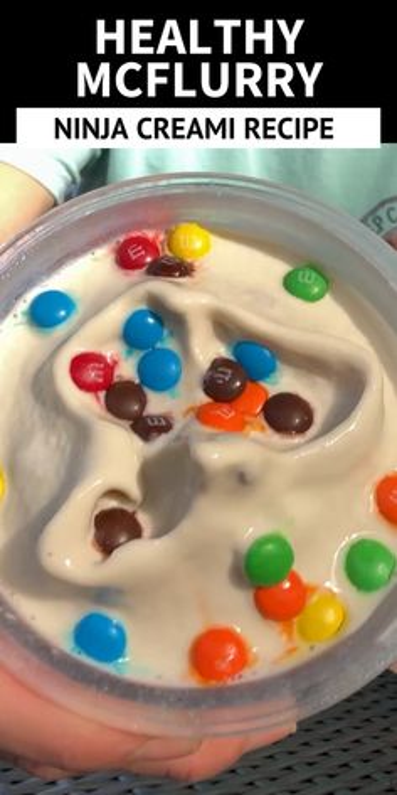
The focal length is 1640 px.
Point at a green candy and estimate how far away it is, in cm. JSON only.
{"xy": [268, 560], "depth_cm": 38.4}
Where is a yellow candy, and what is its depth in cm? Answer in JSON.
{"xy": [322, 618], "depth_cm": 39.3}
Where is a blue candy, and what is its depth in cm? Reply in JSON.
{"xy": [100, 637], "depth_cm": 38.9}
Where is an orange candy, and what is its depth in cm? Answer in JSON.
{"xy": [219, 654], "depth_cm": 38.8}
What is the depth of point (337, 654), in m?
0.397
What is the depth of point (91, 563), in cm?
38.9
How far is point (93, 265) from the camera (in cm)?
43.4
